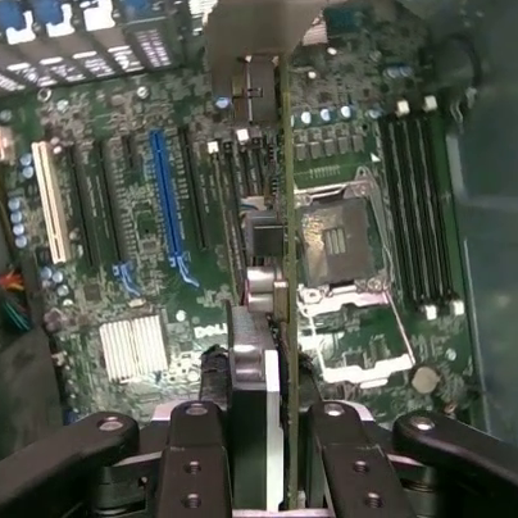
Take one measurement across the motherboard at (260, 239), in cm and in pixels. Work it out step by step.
Actual size: about 30.7 cm
Edges: (42, 291), (450, 195)
Apparent size = sqrt((450 - 42)^2 + (291 - 195)^2) = 419 px
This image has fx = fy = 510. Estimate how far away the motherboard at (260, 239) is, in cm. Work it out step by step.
Distance = focal length * actual size / apparent size = 510 * 30.7 / 419 = 37.4 cm
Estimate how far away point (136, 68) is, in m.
0.35
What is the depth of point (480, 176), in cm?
32.9
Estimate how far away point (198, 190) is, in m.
0.37
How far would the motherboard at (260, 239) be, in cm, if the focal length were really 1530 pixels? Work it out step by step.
Distance = focal length * actual size / apparent size = 1530 * 30.7 / 419 = 112.1 cm
